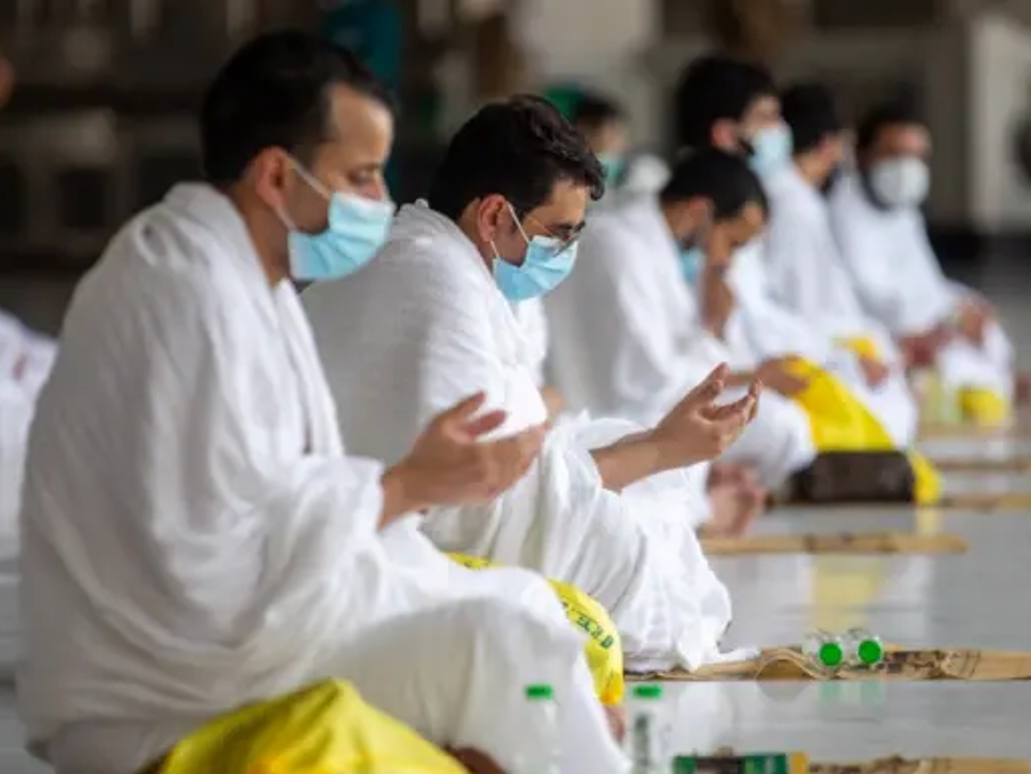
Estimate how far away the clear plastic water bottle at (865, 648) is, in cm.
975.0
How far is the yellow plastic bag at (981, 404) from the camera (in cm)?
1908.6
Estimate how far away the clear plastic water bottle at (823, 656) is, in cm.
970.3
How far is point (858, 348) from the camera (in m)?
17.236
